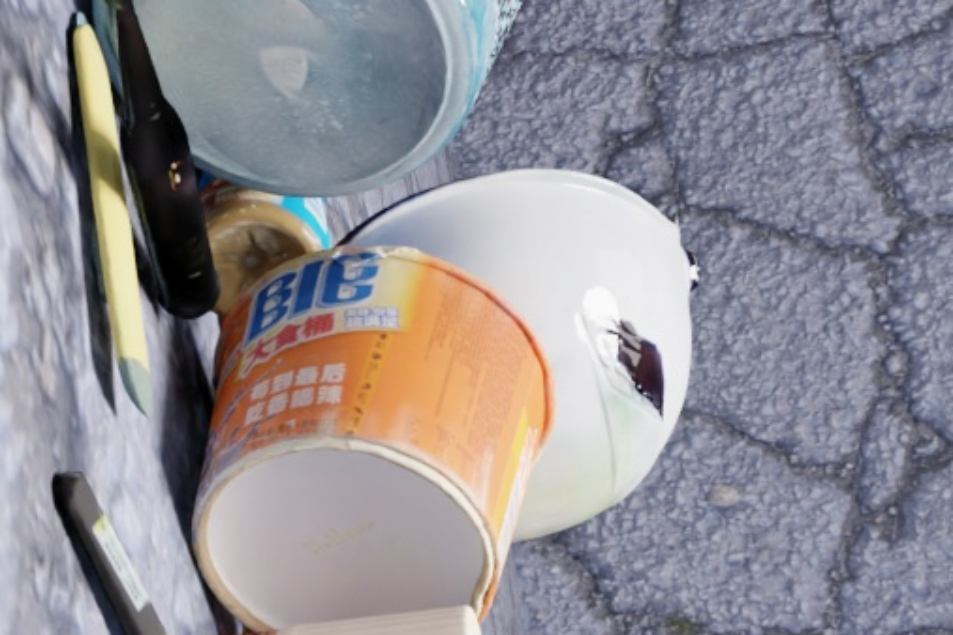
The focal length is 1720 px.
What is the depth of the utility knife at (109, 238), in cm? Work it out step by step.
Opposite edges: (81, 13), (137, 408)
Actual size across the line of sight ≈ 14.3 cm
Size in the image = sqrt((137 - 81)^2 + (408 - 13)^2) = 399 px
Depth = focal length * actual size / size in the image = 1720 * 14.3 / 399 = 61.6 cm
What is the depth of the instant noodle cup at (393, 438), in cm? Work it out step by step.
Opposite edges: (347, 246), (347, 621)
Actual size across the line of sight ≈ 15.3 cm
Size in the image = 621 - 246 = 375 px
Depth = focal length * actual size / size in the image = 1720 * 15.3 / 375 = 70.2 cm
